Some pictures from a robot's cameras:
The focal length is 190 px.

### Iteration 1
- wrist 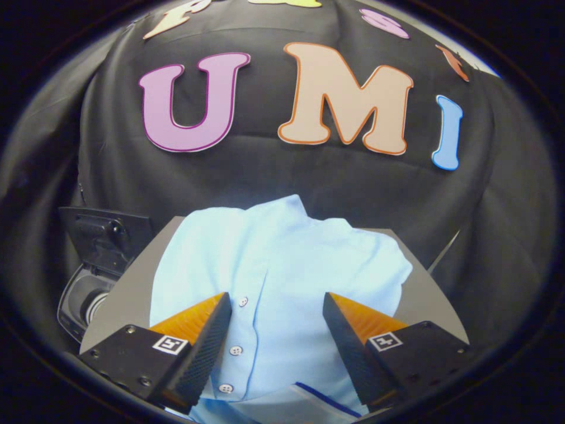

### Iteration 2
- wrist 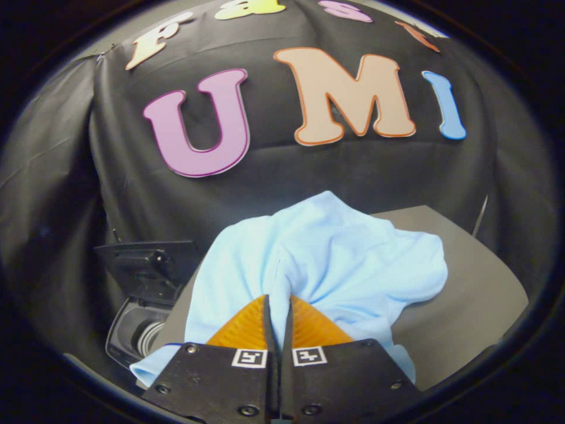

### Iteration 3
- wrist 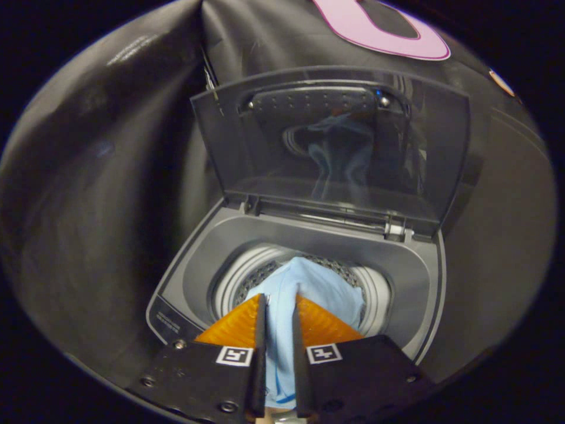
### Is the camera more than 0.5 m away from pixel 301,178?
no

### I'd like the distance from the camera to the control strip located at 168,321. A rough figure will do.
0.16 m

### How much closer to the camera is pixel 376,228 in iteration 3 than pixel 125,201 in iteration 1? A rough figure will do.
0.26 m

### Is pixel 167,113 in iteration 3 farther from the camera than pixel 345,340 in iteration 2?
yes

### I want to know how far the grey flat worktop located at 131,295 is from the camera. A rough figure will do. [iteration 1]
0.13 m

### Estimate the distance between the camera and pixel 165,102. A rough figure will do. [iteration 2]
0.36 m

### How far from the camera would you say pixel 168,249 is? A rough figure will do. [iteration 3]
0.36 m

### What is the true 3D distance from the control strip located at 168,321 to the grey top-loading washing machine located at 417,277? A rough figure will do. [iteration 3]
0.29 m

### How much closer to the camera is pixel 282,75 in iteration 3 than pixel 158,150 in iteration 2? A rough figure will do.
0.29 m

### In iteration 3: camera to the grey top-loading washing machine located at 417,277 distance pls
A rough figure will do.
0.17 m

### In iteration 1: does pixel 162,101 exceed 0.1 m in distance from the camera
yes

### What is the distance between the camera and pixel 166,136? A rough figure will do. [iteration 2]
0.41 m

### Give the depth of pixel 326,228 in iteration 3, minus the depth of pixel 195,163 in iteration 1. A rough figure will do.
-0.19 m

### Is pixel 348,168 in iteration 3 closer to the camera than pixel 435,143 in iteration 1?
yes

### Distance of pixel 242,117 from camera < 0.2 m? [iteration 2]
no

